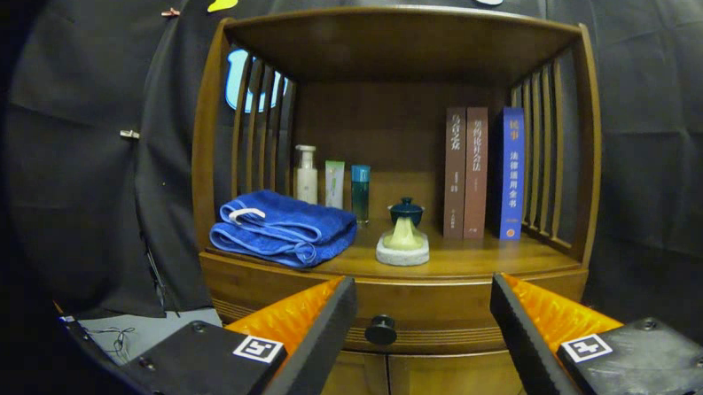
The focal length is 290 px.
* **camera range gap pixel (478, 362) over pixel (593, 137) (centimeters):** 4.8
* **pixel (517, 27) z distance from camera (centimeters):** 27.8
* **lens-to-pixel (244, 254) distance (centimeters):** 38.6
